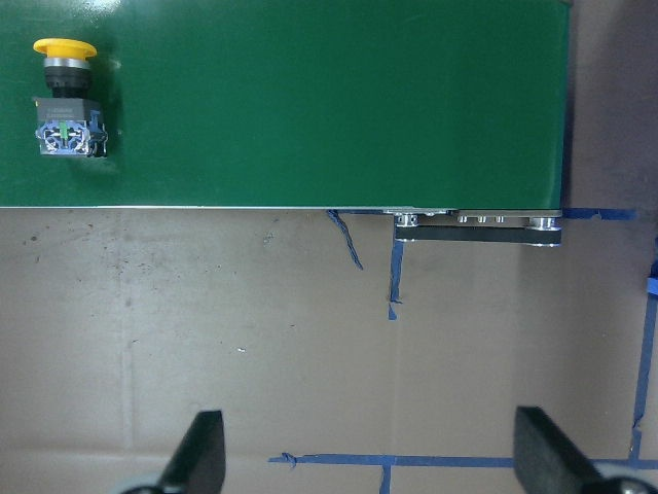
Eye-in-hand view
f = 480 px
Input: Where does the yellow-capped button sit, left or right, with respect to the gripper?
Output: left
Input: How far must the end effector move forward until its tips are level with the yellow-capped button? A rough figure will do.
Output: 0.19 meters
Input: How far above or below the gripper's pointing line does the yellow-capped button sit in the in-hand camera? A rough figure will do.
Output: up 0.18 meters
